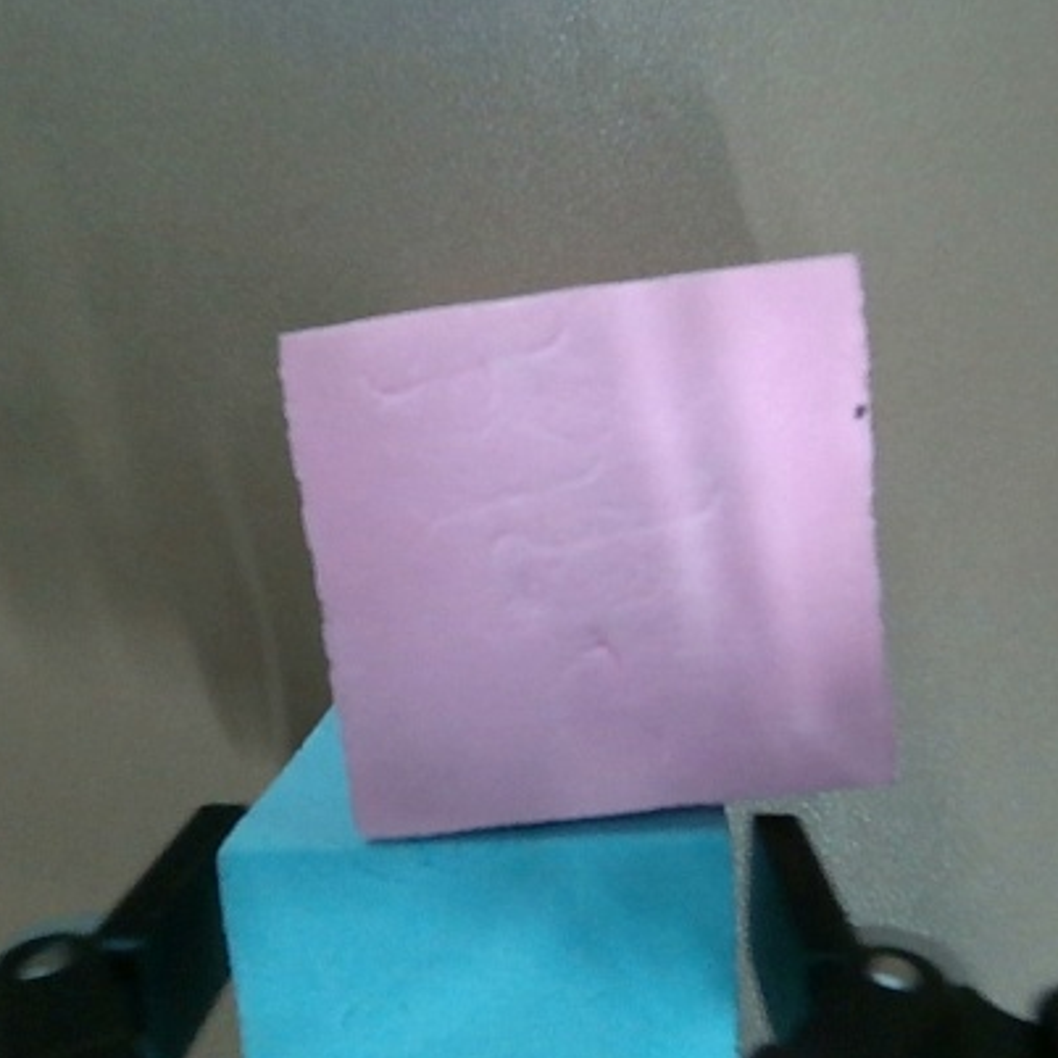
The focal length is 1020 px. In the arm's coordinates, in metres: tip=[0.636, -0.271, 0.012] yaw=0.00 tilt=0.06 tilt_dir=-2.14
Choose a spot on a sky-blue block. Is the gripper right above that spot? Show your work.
Sky-blue block: at (490, 961)
Where the gripper would land: (499, 881)
Offset right in the image ≈ 0.004 m
Offset up in the image ≈ 0.015 m (measured parallel to the ground, though from here the point appears below the landing spot)
Image right, in the arm's axes = (cos(yaw), sin(yaw)) = (cos(0.00), sin(0.00)) = (1.000, 0.000)
Image up, in the arm's axes = (-sin(yaw), cos(yaw)) = (0.000, 1.000)
Move = offset right × image right + offset up × image up = 0.004 × (1.000, 0.000) + 0.015 × (0.000, 1.000) = (0.004, 0.015) m
New position = tip + move = (0.636, -0.271) + (0.004, 0.015) = (0.640, -0.256) m
Length of the move = √(0.004² + 0.015²) = 0.016 m
Lined up (within 0.02 m)? 0.016 < 0.02, so yes
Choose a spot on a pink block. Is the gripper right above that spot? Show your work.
Pink block: at (596, 548)
Where the gripper would land: (499, 881)
Offset right in the image ≈ 0.017 m
Offset up in the image ≈ 0.064 m
Image right, in the arm's axes = (cos(yaw), sin(yaw)) = (cos(0.00), sin(0.00)) = (1.000, 0.000)
Image up, in the arm's axes = (-sin(yaw), cos(yaw)) = (0.000, 1.000)
Move = offset right × image right + offset up × image up = 0.017 × (1.000, 0.000) + 0.064 × (0.000, 1.000) = (0.017, 0.064) m
New position = tip + move = (0.636, -0.271) + (0.017, 0.064) = (0.653, -0.207) m
Length of the move = √(0.017² + 0.064²) = 0.066 m
Lined up (within 0.02 m)? 0.066 ≥ 0.02, so no
